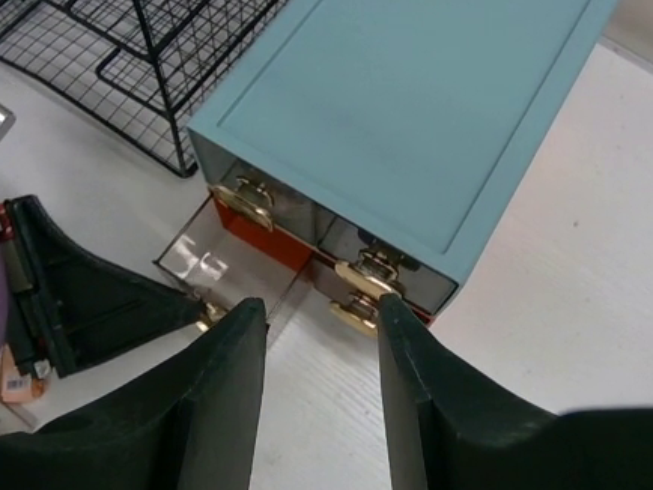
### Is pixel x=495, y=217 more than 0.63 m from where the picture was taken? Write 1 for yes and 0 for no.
0

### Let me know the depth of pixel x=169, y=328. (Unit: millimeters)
about 354 mm

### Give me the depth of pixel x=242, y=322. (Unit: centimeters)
about 12.4 cm

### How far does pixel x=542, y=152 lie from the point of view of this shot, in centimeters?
about 47.5 cm

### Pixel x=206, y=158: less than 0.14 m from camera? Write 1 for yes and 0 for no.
0

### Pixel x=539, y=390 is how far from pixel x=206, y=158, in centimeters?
about 27.1 cm

